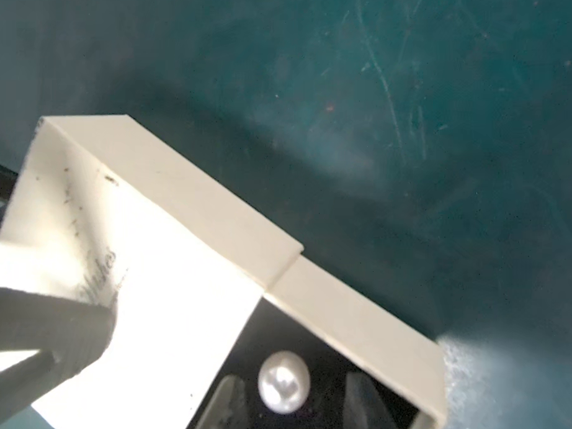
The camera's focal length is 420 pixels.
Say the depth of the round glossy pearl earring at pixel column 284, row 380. 10.3 centimetres.
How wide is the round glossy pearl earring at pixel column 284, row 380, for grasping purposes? 1.3 centimetres.
